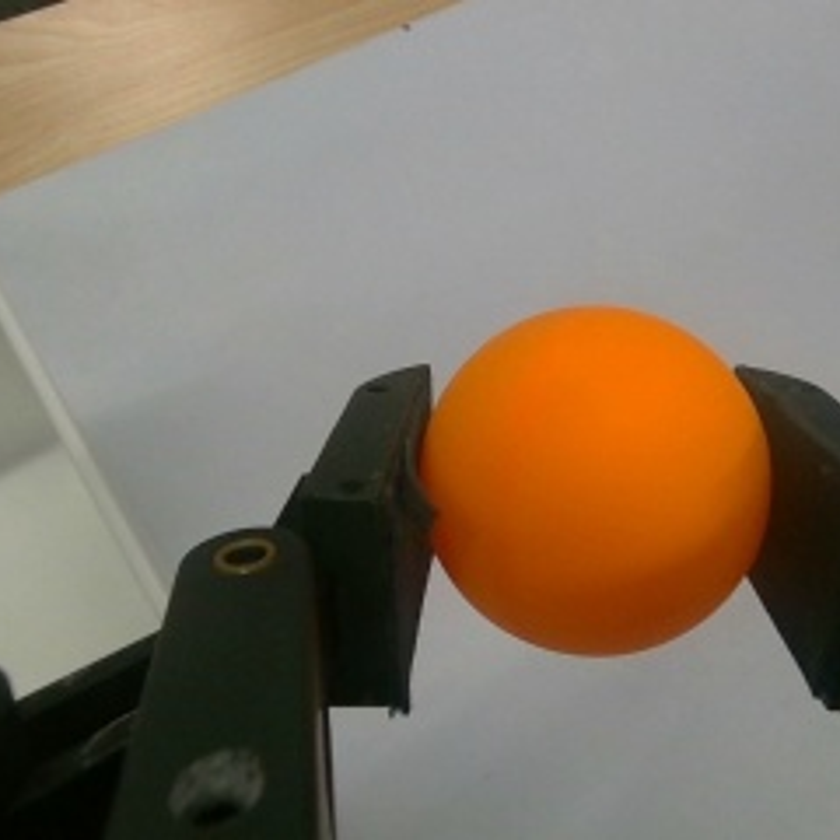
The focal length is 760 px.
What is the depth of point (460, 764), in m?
0.216
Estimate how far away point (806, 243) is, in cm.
31.6
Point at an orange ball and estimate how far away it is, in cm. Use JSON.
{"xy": [593, 446], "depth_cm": 8.3}
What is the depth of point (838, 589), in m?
0.078
